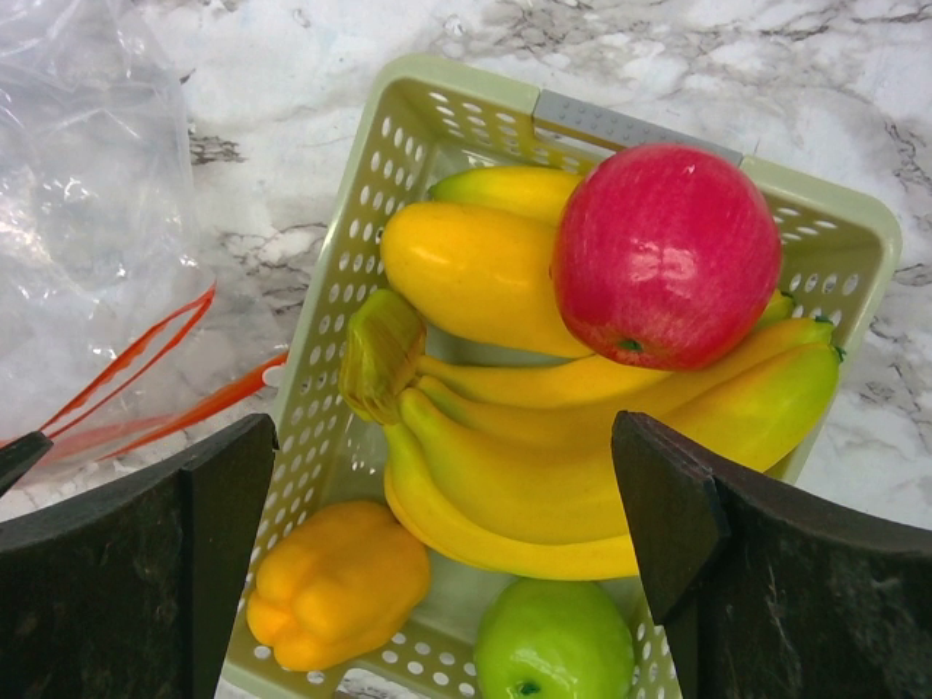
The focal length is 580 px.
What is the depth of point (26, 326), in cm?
36.1
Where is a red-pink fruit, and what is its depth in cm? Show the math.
Pixel: (666, 255)
Edges: (557, 239), (777, 275)
Span in pixels = √((777 - 557)² + (275 - 239)²) = 223 px
Actual span ≈ 7.5 cm
Depth = focal length × actual span / span in pixels = 580 × 7.5 / 223 = 19.5 cm
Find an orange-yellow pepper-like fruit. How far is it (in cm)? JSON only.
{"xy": [338, 583], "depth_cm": 25.7}
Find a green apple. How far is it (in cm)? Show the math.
Pixel: (557, 641)
Edges: (478, 638), (631, 638)
Span in pixels = 631 - 478 = 153 px
Actual span ≈ 7.4 cm
Depth = focal length × actual span / span in pixels = 580 × 7.4 / 153 = 28.1 cm
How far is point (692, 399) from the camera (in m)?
0.209
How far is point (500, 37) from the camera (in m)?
0.296
